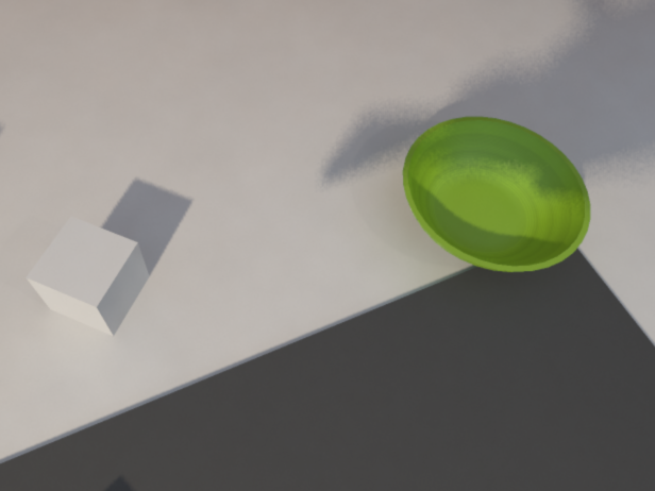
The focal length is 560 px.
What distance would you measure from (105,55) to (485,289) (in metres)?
0.28

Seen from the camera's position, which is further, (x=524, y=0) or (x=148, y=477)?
(x=524, y=0)

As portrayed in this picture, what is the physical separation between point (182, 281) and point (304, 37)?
7.91 inches

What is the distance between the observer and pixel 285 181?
0.32 m

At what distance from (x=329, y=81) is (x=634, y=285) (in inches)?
8.55

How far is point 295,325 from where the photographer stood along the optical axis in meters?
0.28

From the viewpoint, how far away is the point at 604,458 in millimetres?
265

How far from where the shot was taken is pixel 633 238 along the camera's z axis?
1.094ft

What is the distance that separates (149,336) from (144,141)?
0.12m

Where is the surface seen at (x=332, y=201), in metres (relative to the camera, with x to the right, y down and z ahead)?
(0.002, -0.025, 0.321)

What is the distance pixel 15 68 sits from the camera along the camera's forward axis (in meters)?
0.34

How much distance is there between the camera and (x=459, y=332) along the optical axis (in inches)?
11.30

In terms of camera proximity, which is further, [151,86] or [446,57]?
[446,57]

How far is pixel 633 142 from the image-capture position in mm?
372

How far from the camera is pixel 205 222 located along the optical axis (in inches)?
11.96

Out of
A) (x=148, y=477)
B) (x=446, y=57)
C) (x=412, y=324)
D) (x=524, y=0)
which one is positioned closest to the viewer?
(x=148, y=477)

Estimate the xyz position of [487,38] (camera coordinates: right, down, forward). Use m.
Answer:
(0.114, -0.148, 0.408)
